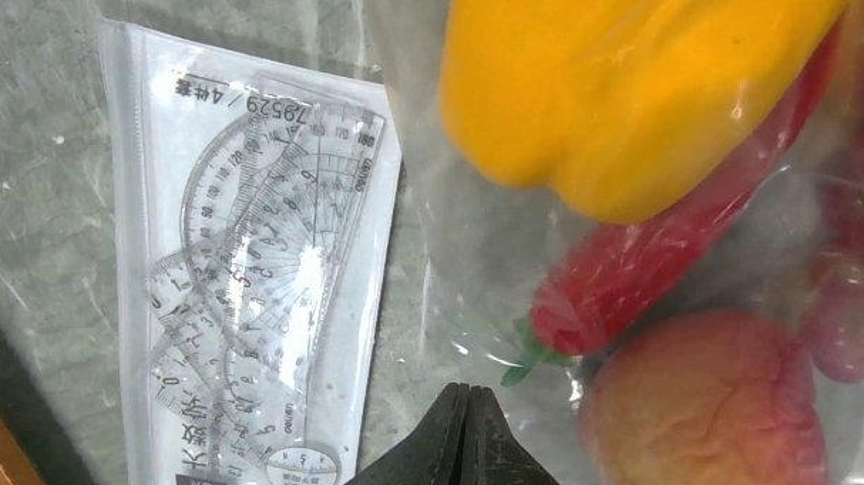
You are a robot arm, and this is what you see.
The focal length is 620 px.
[request] If you read the image row by row starting at the bottom edge, which of the pepper at pixel (x=612, y=77) or the peach at pixel (x=696, y=417) comes up first?
[reply] The peach.
[request] Trimming the image from the top edge downward, which of the pepper at pixel (x=612, y=77) or the peach at pixel (x=696, y=417) stays visible longer?
[reply] The peach.
[request] Suppose the pepper at pixel (x=612, y=77) gets flicked horizontally so it crosses the whole picture before leaving. Does it go left or right?
[reply] Left.
